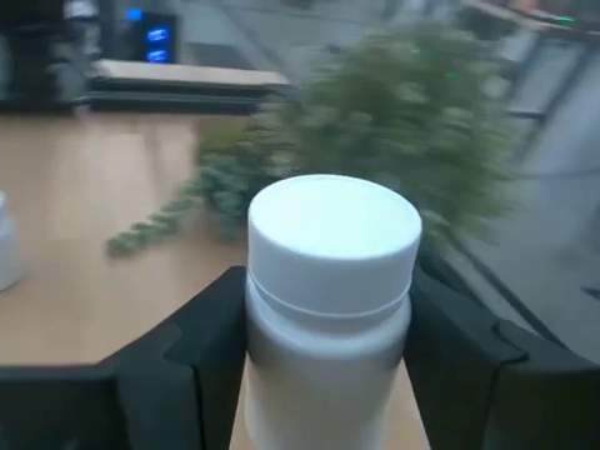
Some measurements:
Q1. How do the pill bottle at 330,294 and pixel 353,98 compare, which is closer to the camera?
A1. the pill bottle at 330,294

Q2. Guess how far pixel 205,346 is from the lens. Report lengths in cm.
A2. 6.5 cm

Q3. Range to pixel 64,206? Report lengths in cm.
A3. 36.8 cm

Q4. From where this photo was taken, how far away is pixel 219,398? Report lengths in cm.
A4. 7.3 cm

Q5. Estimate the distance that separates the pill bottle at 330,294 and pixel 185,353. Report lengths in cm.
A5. 2.9 cm

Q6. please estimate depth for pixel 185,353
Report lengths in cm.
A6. 6.2 cm

